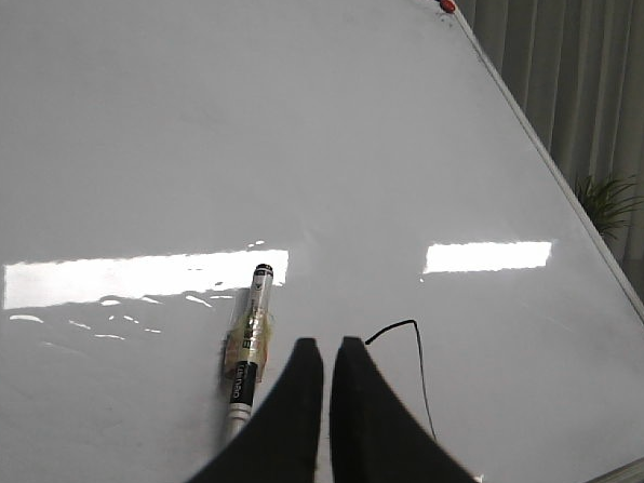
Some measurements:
Seen from the camera, the point at (426, 39) lies at a depth of 770 mm.
The depth at the point at (369, 311) is 460 mm.
The vector from the point at (182, 95) to the point at (117, 302) has a length of 215 mm.
The estimated depth of the point at (224, 32) from the camera is 562 mm.
